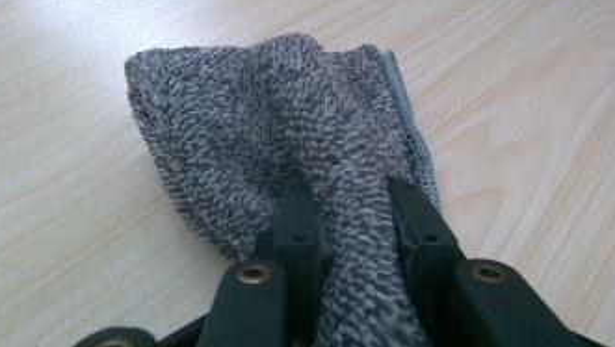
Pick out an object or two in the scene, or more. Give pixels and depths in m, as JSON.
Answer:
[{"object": "grey cloth", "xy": [288, 140], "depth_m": 0.099}]

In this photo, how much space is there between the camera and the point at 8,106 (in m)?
0.178

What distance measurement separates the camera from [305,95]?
0.100m

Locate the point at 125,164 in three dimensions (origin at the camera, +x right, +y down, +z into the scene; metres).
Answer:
(-0.073, -0.004, 0.161)

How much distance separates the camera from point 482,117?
180 millimetres

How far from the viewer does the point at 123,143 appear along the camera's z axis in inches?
6.59

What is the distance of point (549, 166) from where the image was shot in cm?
16.5

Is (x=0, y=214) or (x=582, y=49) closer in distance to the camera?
(x=0, y=214)

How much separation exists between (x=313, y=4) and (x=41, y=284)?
0.614ft

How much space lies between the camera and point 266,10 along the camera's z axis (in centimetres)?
22.5

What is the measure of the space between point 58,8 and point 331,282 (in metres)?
0.230

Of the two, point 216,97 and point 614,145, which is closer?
point 216,97

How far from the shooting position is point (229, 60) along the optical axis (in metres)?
0.124

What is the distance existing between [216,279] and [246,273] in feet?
0.226

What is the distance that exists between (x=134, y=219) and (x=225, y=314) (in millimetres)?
100

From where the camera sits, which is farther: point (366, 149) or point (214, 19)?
point (214, 19)

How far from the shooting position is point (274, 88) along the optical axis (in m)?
0.104

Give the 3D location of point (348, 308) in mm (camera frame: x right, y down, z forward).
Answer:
(8, 25, 75)
